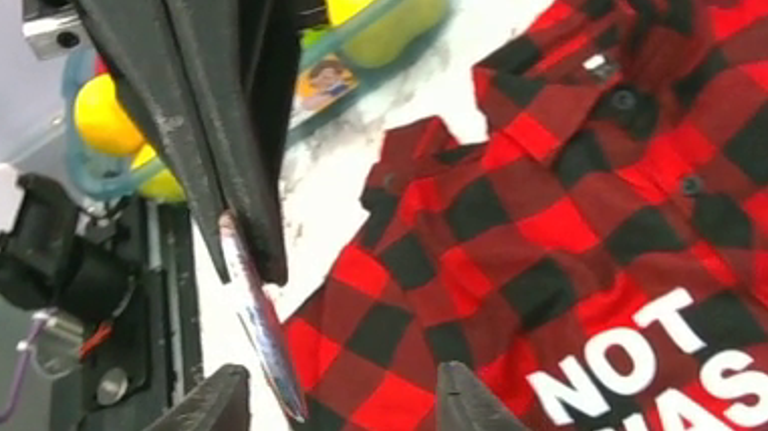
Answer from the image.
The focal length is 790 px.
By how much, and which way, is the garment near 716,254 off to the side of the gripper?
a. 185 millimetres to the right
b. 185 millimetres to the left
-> a
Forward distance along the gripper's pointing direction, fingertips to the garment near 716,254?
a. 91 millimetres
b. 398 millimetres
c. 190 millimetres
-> c
